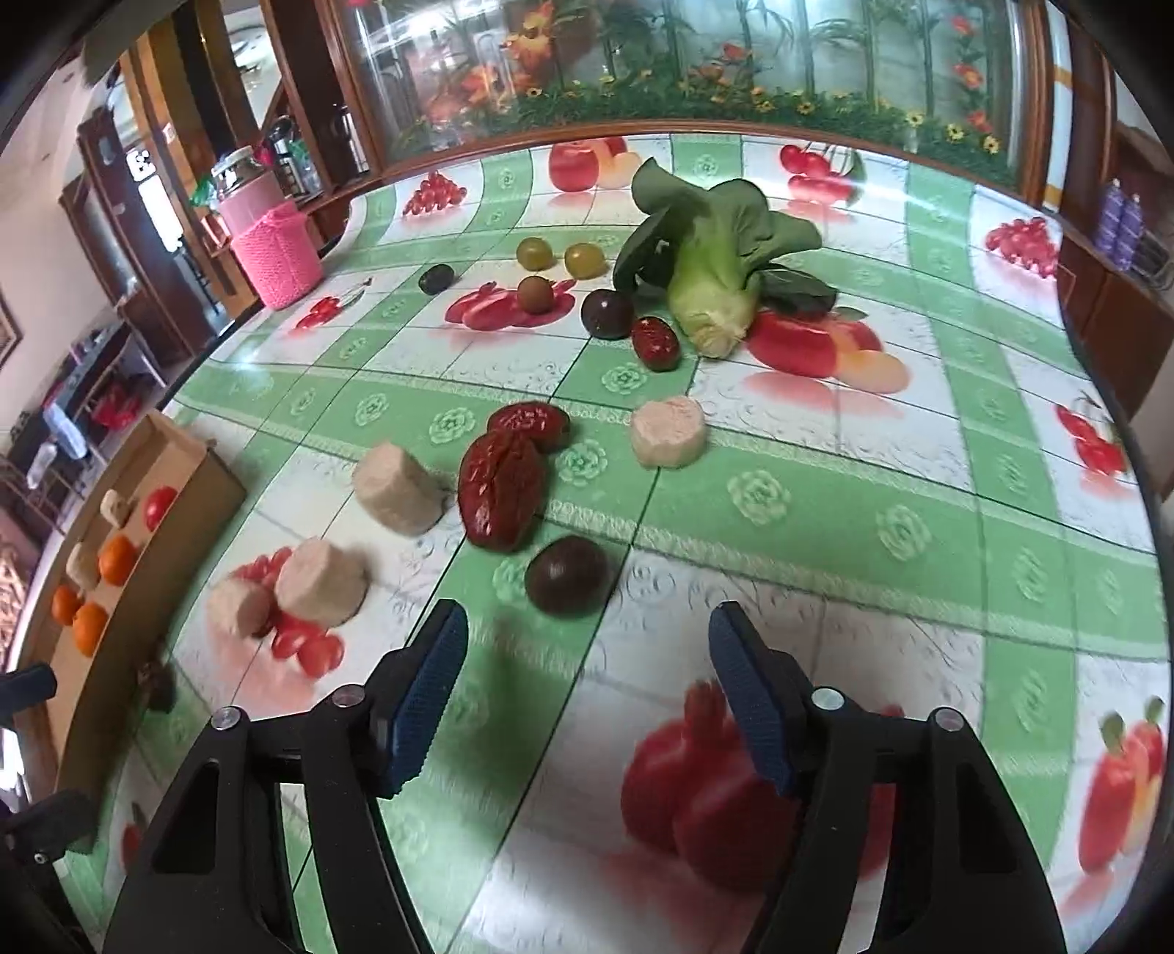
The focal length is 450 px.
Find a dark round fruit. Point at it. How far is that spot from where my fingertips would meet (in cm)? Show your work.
Where the fingertips would meet: pixel (586, 614), depth ≈ 12.9 cm
Dark round fruit: pixel (609, 316), depth ≈ 21.0 cm
Ahead = object depth - fingertip depth = 21.0 - 12.9 = 8.1 cm
Right of the fingertips ≈ 1.2 cm
Down from the fingertips ≈ -12.1 cm
Total distance = √(ahead² + right² + down²) = √(8.1² + 1.2² + (-12.1)²) = 14.6 cm
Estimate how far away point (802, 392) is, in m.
0.179
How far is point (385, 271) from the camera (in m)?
0.348
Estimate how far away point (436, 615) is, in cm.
10.6
